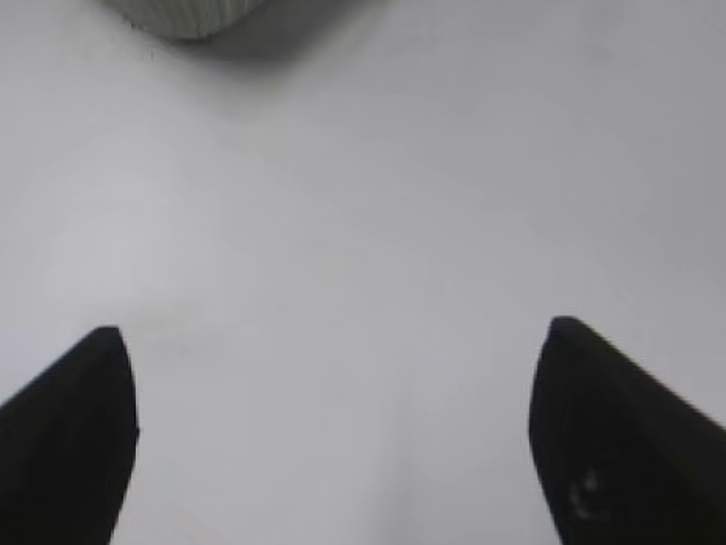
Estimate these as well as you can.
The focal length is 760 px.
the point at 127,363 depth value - 12 centimetres
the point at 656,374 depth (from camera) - 36 centimetres
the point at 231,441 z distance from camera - 34 centimetres
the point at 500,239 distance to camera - 37 centimetres
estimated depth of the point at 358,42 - 38 centimetres
